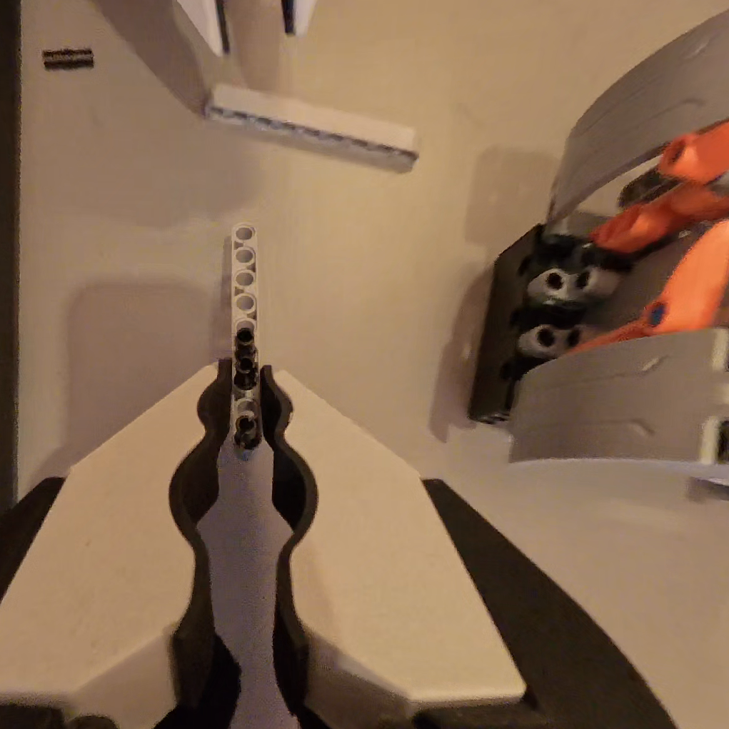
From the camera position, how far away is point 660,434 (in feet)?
0.377

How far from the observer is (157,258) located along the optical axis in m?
0.181

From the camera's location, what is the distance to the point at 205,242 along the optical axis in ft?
0.610

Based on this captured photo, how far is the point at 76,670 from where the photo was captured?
0.185ft

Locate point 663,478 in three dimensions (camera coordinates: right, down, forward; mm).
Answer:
(92, 39, 206)

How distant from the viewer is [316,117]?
0.196 metres

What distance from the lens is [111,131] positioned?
18.5 cm

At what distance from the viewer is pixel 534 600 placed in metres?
0.078

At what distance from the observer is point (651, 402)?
0.118m

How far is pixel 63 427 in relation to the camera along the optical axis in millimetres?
162

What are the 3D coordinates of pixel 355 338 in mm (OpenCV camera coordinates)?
(-5, -8, 191)

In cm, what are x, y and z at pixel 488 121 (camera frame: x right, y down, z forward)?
(3.8, -8.1, 21.8)
